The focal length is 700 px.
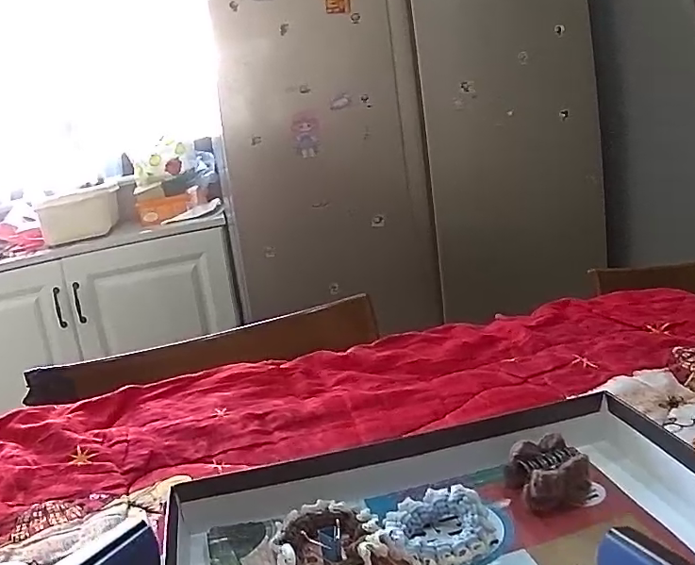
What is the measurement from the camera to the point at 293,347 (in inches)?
34.73

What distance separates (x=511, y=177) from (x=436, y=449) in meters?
1.26

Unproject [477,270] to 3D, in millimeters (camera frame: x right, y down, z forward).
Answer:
(306, -32, 1644)

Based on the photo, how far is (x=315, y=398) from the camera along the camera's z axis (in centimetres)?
62.7

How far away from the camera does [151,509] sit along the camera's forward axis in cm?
48.3

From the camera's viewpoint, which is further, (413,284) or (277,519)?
(413,284)

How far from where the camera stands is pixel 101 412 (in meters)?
0.65

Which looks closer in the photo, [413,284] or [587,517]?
[587,517]

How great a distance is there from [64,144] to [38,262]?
55.4 cm

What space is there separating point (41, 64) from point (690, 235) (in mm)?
1994

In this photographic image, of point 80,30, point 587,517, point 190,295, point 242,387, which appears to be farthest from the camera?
point 80,30

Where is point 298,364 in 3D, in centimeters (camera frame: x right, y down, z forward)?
(-5.0, 8.2, 70.8)

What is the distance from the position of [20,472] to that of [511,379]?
0.45m

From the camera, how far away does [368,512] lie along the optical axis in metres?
0.41

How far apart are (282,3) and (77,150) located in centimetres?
104.4

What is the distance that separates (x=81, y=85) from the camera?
2.13m

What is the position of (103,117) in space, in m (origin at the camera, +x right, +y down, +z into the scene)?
(-0.798, -0.551, 2.167)

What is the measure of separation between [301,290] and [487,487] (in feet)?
3.79

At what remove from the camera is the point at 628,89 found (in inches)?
63.12

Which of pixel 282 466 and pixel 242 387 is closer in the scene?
pixel 282 466

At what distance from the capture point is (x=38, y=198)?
2.00 m

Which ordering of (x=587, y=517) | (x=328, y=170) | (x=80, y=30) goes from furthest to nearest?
(x=80, y=30) > (x=328, y=170) > (x=587, y=517)

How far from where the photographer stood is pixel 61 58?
210.8 cm
